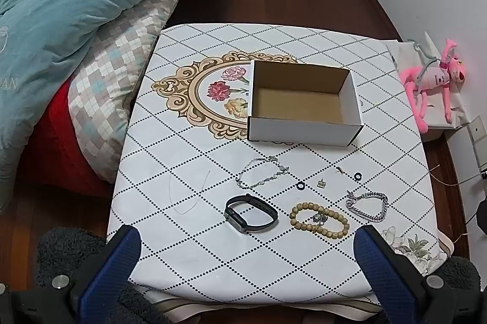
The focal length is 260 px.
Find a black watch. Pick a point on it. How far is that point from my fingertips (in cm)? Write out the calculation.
Where the fingertips would meet: pixel (245, 218), depth ≈ 13.1 cm
Black watch: pixel (232, 217), depth ≈ 35.0 cm
Ahead = object depth - fingertip depth = 35.0 - 13.1 = 21.9 cm
Right of the fingertips ≈ -1.8 cm
Down from the fingertips ≈ 5.7 cm
Distance = √(ahead² + right² + down²) = √(21.9² + (-1.8)² + 5.7²) = 22.7 cm
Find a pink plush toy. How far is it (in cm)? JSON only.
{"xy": [417, 81], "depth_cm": 79.8}
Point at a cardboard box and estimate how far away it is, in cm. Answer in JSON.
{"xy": [296, 101], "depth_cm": 47.0}
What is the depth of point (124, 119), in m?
0.478
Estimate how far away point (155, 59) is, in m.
0.517
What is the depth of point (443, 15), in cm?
74.9
